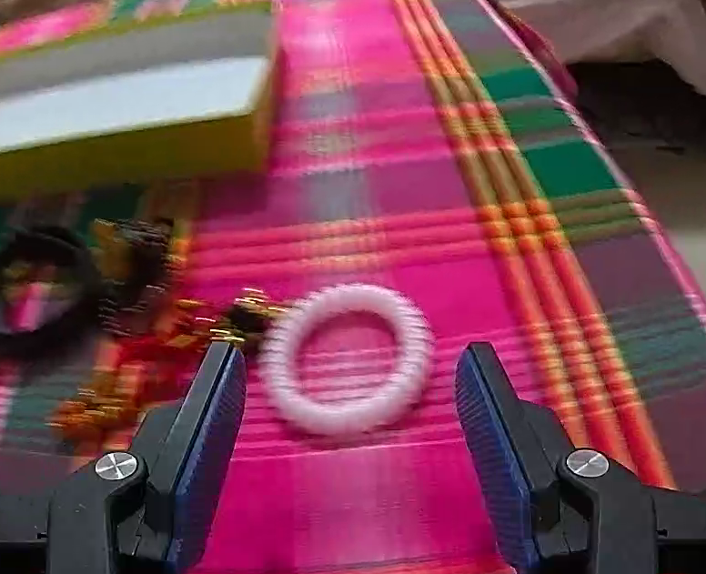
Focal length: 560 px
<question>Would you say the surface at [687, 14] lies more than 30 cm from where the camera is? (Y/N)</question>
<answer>Y</answer>
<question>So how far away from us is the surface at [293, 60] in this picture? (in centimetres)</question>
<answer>32.6 cm</answer>
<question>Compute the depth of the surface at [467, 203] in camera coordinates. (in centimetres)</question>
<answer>22.3 cm</answer>
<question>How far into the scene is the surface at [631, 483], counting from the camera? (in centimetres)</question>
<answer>7.4 cm</answer>
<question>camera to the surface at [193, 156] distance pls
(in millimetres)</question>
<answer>235 mm</answer>
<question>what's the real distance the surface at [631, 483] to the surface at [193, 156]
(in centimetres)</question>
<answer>21.6 cm</answer>
